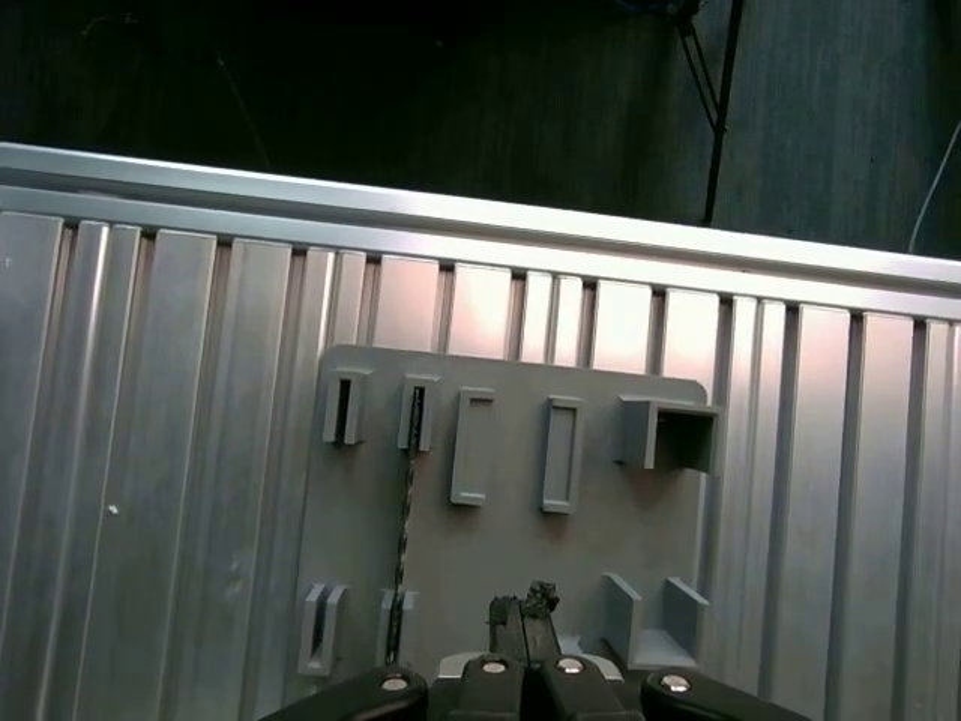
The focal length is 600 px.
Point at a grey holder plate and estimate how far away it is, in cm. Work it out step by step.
Pixel: (511, 549)
Endpoints: (306, 509), (695, 543)
Apparent span = √((695 - 306)² + (543 - 509)²) = 390 px
Real span ≈ 20.8 cm
Distance = focal length · real span / apparent span = 600 · 20.8 / 390 = 32.0 cm
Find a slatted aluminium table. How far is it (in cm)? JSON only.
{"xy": [152, 452], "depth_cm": 30.6}
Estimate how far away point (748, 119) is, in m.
1.228
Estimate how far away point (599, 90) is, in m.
1.196
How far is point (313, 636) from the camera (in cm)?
28.2
